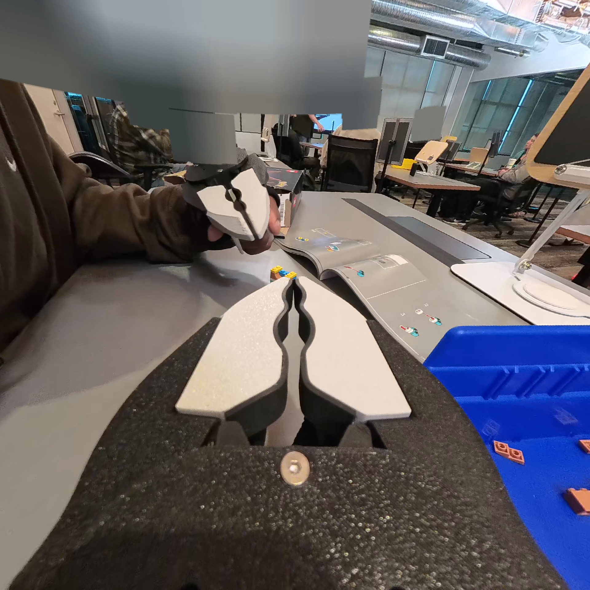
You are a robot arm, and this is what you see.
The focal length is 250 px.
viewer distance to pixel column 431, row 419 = 6.4 cm
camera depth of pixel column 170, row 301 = 28.8 cm
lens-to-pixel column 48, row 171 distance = 26.9 cm
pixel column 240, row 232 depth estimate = 21.0 cm
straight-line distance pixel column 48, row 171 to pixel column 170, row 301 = 18.8 cm
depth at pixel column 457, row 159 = 470.6 cm
